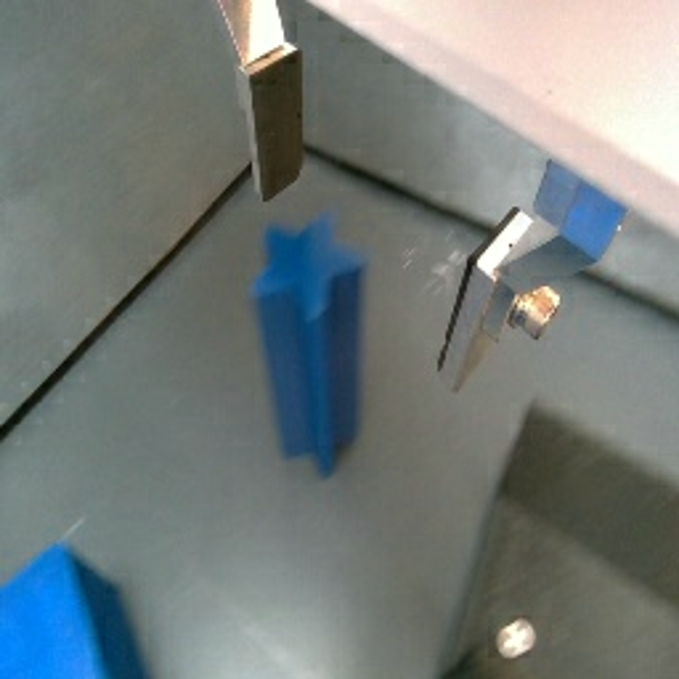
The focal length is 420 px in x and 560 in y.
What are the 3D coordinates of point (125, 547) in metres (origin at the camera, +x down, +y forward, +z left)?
(0.078, 0.208, 0.104)

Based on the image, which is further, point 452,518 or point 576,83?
point 452,518

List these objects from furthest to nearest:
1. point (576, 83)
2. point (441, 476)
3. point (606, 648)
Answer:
1. point (441, 476)
2. point (606, 648)
3. point (576, 83)

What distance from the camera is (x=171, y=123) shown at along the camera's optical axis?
308mm

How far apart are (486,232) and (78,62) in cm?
29.2

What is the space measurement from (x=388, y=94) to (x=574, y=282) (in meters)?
0.172

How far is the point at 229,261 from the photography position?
1.000 ft

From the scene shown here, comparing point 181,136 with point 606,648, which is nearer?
point 606,648

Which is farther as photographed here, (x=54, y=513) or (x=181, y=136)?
(x=181, y=136)

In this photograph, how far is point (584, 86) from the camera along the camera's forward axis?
0.063 m

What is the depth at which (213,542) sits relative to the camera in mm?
208

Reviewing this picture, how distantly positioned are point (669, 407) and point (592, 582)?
0.105m

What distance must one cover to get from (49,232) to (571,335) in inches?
13.09

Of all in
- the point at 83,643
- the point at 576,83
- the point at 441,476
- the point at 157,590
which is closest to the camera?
the point at 576,83

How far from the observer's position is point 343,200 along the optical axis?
1.099ft

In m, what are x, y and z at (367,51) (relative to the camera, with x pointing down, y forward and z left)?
(-0.169, 0.320, -0.028)

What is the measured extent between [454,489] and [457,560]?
28 millimetres

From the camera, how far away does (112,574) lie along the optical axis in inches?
7.95

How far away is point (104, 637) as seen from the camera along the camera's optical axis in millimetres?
154

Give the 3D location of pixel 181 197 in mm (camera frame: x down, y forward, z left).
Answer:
(-82, 313, 113)

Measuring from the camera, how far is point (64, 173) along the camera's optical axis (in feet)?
0.860

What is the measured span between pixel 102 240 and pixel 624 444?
0.332m

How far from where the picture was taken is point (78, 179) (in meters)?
0.267
